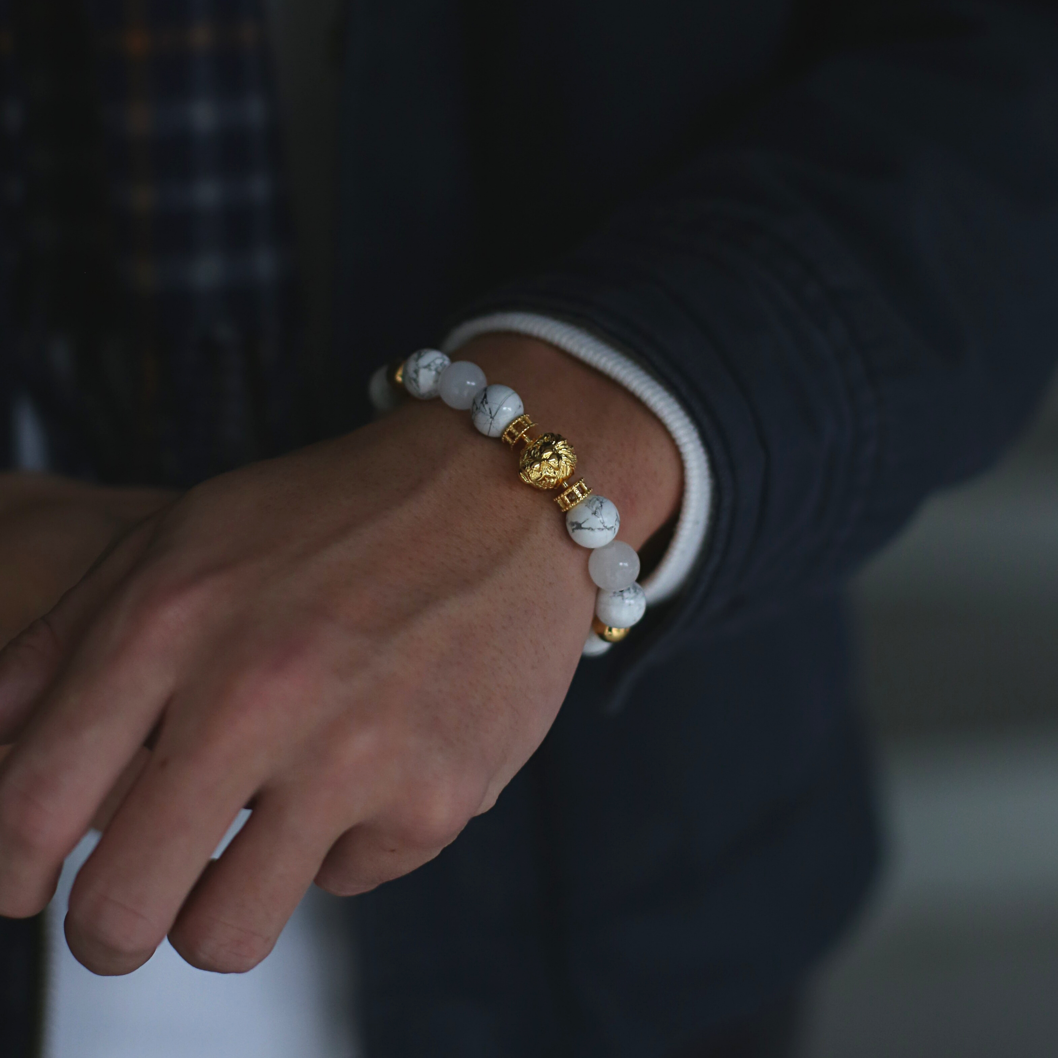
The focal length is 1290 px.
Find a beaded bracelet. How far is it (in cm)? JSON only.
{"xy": [534, 472], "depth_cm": 23.7}
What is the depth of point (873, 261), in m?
0.278
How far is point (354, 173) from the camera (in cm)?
32.1
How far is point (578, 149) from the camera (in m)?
0.317
